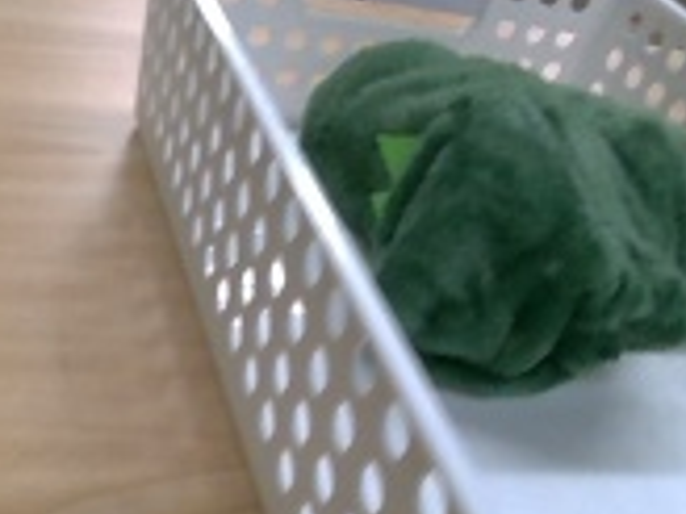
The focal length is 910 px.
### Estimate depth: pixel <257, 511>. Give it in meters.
Around 0.218 m

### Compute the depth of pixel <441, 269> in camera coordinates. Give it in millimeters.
Around 247 mm

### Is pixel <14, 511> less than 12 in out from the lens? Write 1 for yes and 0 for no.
1

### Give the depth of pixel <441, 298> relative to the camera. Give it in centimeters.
Around 24.5 cm

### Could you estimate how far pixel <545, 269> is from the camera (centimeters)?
Around 24.1 cm

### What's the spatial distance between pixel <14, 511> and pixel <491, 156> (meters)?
Around 0.156 m

